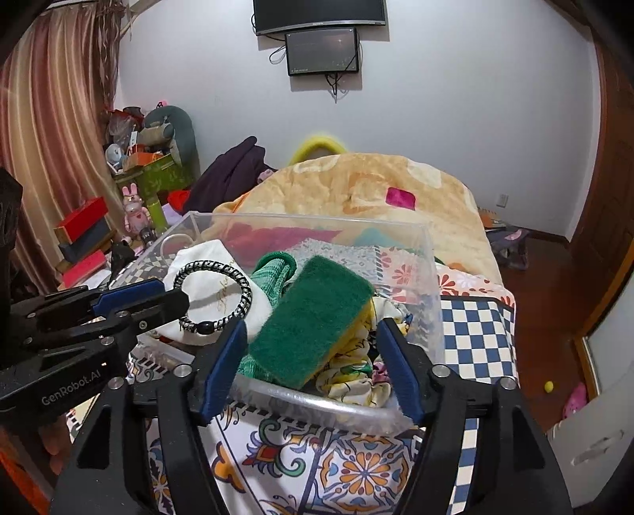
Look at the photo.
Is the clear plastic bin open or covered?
Open at the top

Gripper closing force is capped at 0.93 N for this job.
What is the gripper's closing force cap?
0.93 N

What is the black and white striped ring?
It looks like a coiled cord or band formed into a loop, lying on white cloth.

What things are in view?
A clear plastic bin holding cloths and a sponge, a bed with a peach blanket, a curtain, a wall-mounted screen, a wooden door and black gripper arms.

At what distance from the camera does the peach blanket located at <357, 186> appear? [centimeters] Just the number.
66.4

